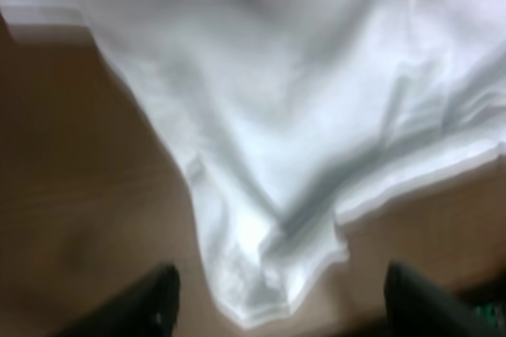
Input: Do we move right or left to line up with the white cloth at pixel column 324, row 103?
Output: right
Input: 22 cm forward along the gripper axis — would that still leave it short of the white cloth?
Output: No
